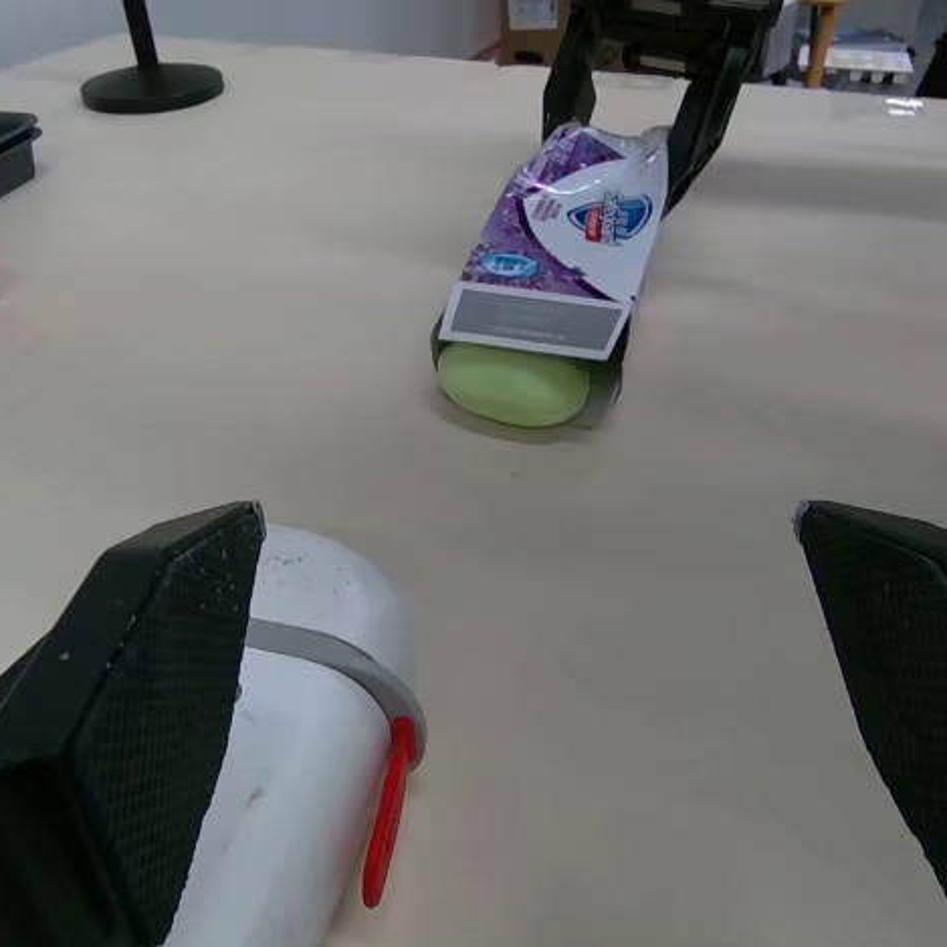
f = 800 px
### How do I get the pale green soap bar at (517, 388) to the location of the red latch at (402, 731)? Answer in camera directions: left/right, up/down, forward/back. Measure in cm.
left by 2.9, down by 8.0, back by 9.9

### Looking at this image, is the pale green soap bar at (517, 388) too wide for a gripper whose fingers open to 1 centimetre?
Yes.

